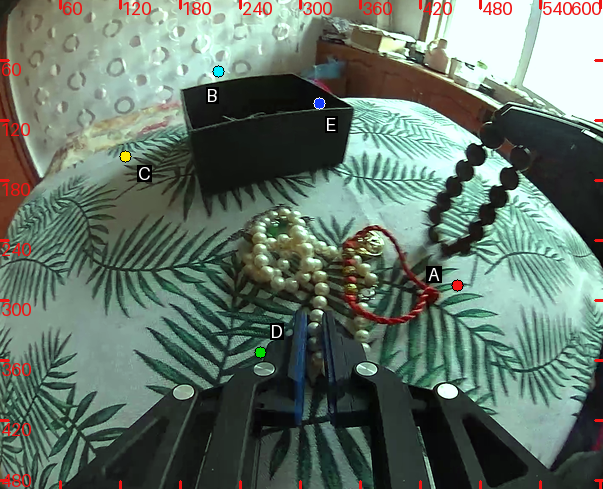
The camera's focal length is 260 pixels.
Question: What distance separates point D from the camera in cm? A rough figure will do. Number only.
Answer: 12

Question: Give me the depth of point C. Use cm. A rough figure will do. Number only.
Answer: 23

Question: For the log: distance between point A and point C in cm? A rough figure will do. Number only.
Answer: 34

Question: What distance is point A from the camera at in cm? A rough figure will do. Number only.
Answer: 15

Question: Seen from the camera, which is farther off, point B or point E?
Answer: point B

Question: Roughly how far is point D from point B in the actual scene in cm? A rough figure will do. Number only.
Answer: 210

